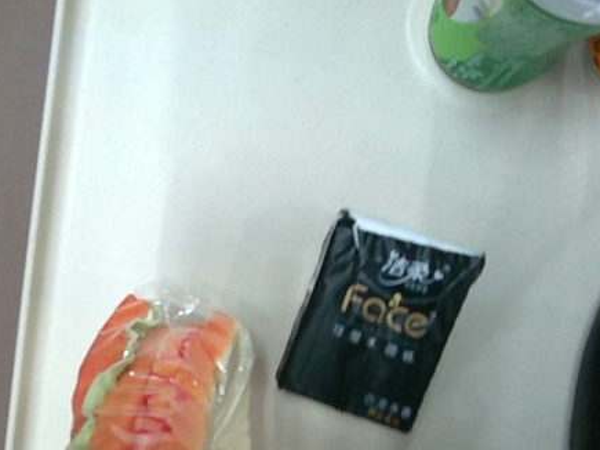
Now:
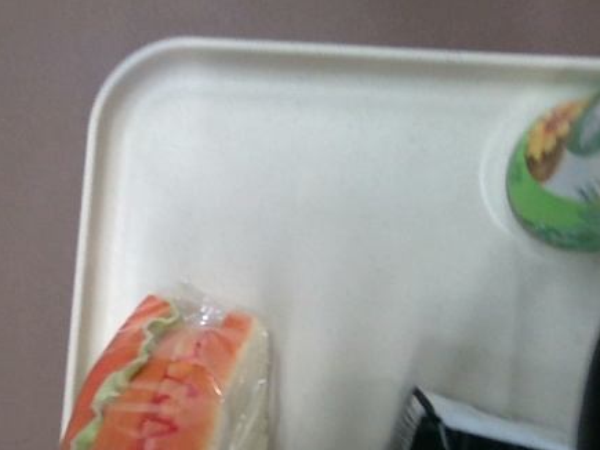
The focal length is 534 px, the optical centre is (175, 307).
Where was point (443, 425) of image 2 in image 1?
[356, 227]
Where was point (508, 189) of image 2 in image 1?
[429, 33]
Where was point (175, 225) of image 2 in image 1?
[136, 65]
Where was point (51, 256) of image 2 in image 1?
[25, 94]
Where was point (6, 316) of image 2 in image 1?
out of view
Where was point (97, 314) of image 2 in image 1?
[64, 145]
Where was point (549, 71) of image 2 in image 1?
out of view
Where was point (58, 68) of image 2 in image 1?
out of view
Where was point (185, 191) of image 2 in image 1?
[146, 33]
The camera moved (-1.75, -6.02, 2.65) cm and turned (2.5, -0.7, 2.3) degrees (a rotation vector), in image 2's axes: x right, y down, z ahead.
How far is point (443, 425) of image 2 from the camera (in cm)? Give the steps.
Match in image 1: (356, 227)
Lens distortion: small
Corrected for the turn = (356, 227) rotated by (-2.5, 0.7, -2.3) degrees = (359, 243)
Parallax in y = 243 - 425 = -182 px
Pixels from centre = 243 - 307 = -64 px
Depth = (focal length * move down - pixels from centre * move ahead) / parallax = (534 * (-6.02) - (-64) * 2.65) / (-182) = (-3214.68 - (-169.6)) / (-182) = -3045.08 / (-182) = 16.7 cm
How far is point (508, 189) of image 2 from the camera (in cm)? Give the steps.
Match in image 1: (429, 33)
Lens distortion: small
Corrected for the turn = (429, 33) rotated by (-2.5, 0.7, -2.3) degrees = (421, 51)
Parallax in y = 51 - 189 = -138 px
Pixels from centre = 51 - 307 = -256 px
Depth = (focal length * move down - pixels from centre * move ahead) / parallax = (534 * (-6.02) - (-256) * 2.65) / (-138) = (-3214.68 - (-678.4)) / (-138) = -2536.28 / (-138) = 18.4 cm
